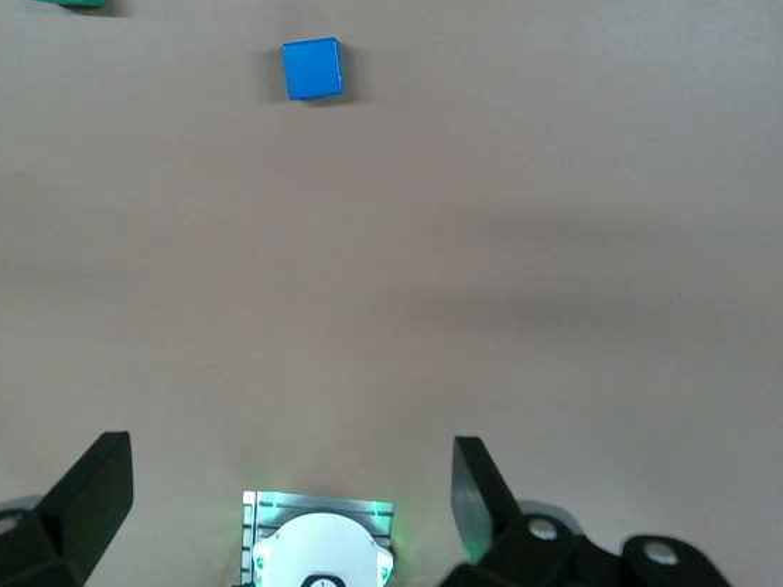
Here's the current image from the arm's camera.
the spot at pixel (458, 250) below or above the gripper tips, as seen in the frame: above
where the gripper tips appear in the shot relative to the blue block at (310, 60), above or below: below
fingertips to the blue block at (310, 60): 0.401 metres
